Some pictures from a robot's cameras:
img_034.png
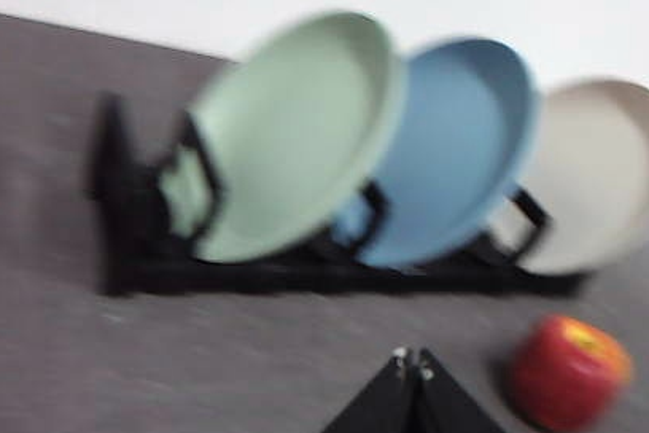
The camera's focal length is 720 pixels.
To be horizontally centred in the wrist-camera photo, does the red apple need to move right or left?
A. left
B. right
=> A
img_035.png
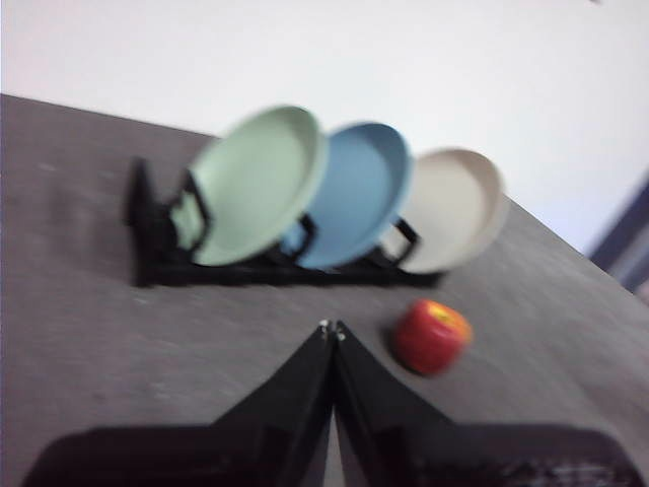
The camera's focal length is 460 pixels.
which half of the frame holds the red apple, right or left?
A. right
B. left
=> A
